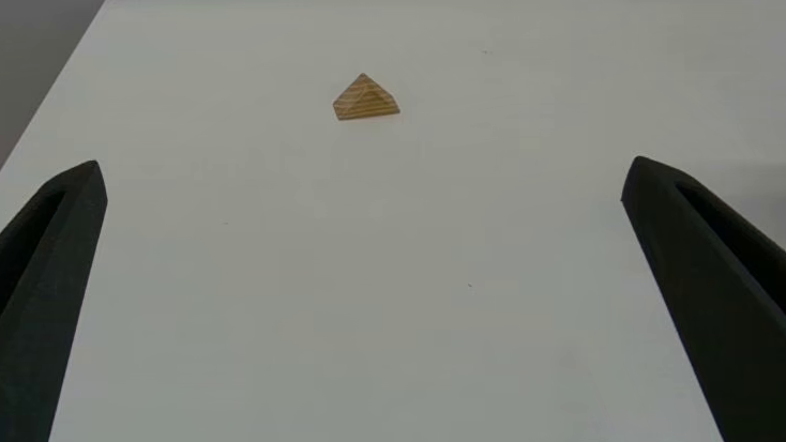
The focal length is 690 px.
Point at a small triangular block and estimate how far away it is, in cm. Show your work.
Location: (363, 103)
Endpoints: (335, 99), (388, 92)
Span in pixels = √((388 - 335)² + (99 - 92)²) = 53 px
True span ≈ 4.1 cm
Distance from the camera = focal length · true span / span in pixels = 690 · 4.1 / 53 = 53.4 cm
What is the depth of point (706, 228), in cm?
10.3
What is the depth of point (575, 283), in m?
0.390
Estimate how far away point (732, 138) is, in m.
0.492
